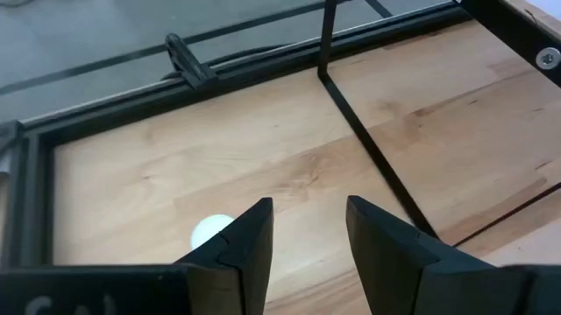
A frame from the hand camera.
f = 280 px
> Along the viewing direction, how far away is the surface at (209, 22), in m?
1.776 m.
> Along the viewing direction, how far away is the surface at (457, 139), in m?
0.255 m.
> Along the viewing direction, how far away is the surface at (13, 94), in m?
1.481 m.
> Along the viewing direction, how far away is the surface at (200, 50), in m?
1.619 m.
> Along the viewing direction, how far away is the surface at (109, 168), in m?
0.246 m.
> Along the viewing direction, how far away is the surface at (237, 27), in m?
1.721 m.
